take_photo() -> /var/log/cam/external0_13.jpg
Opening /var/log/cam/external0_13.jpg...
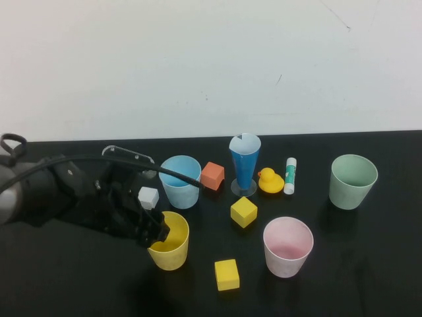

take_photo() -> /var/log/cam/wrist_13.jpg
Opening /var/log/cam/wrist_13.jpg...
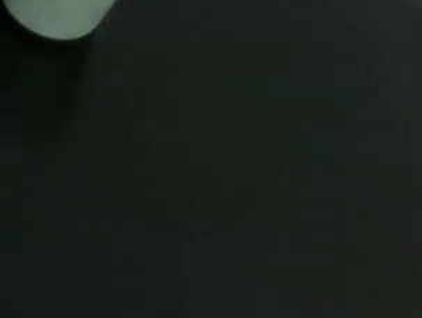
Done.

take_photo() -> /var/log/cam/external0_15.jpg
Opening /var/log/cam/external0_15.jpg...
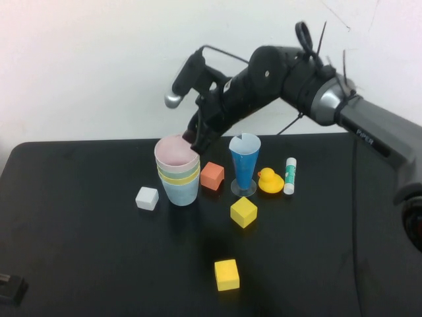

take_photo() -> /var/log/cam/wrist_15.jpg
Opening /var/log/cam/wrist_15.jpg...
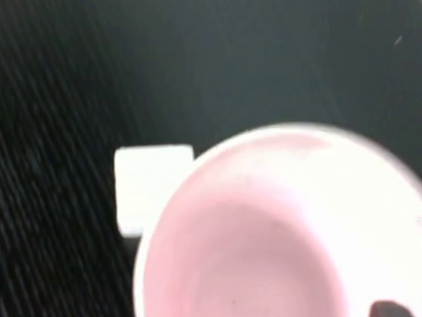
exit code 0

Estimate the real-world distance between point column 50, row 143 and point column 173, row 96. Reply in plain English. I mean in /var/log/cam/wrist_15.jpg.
Roughly 0.063 m.

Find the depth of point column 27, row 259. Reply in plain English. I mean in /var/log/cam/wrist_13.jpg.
Somewhere near 0.444 m.

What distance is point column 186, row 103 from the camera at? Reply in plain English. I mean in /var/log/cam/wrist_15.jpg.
Roughly 0.297 m.

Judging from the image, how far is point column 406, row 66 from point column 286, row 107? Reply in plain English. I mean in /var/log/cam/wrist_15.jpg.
It comes to 0.076 m.

